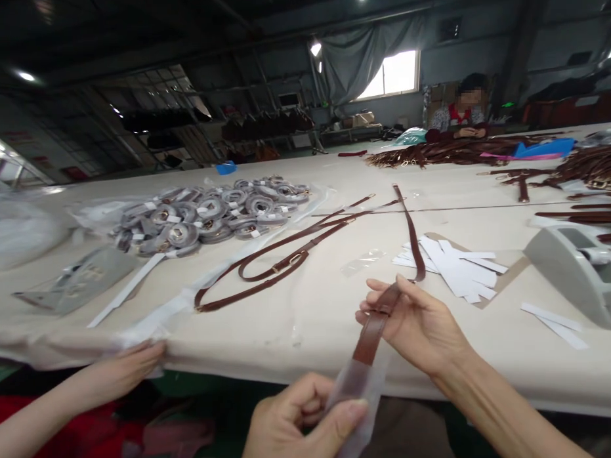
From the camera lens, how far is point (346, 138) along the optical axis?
5.502 m

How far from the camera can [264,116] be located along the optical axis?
373.2 centimetres

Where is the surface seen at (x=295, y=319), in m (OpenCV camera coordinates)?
(-0.016, 0.227, 0.413)

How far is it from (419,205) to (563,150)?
2.785ft

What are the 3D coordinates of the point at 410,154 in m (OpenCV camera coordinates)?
(0.610, -0.585, 1.139)

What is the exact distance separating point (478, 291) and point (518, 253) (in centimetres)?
17.0

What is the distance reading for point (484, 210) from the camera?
56.4 cm

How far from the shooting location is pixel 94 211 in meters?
0.950

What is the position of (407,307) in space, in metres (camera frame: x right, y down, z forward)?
(0.130, 0.133, 0.252)

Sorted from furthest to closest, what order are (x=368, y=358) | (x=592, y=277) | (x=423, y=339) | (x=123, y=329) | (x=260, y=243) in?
(x=260, y=243) > (x=123, y=329) > (x=592, y=277) > (x=423, y=339) > (x=368, y=358)

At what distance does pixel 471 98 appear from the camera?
122.8cm

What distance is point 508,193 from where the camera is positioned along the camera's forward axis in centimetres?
61.4

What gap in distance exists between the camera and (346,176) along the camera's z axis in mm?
1145

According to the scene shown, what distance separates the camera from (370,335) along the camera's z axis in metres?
0.199

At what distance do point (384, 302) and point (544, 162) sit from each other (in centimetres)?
116.2

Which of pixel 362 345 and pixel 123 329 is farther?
pixel 123 329

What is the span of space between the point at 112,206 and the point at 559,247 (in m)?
1.356

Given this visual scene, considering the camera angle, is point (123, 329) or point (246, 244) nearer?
point (123, 329)

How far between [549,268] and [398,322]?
34.8 cm

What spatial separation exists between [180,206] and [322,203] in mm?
494

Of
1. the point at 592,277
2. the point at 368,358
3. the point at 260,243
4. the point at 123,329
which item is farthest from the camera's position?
the point at 260,243

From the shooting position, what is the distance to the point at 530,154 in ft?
2.726
